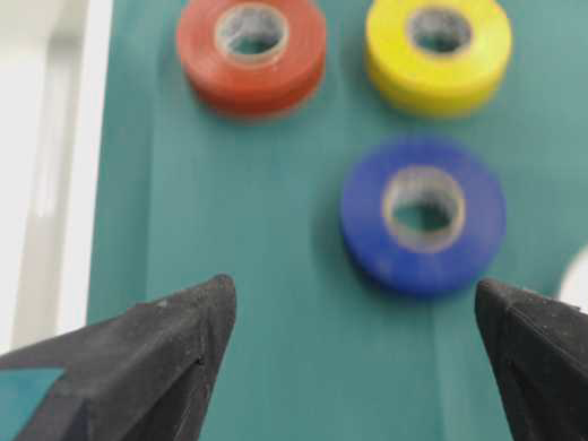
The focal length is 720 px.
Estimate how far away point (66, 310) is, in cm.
26.8
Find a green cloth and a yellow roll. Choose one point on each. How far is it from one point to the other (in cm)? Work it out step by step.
Green cloth: pixel (357, 398), depth: about 30.4 cm
Yellow roll: pixel (438, 53), depth: about 38.4 cm
Offset in the image plane: about 17.5 cm
Depth offset = 38.4 - 30.4 = 8.0 cm
Straight-line distance = sqrt(offset in the image plane^2 + depth offset^2) = sqrt(17.5^2 + 8.0^2) = 19.2 cm
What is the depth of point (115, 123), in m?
0.354
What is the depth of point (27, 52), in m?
0.365
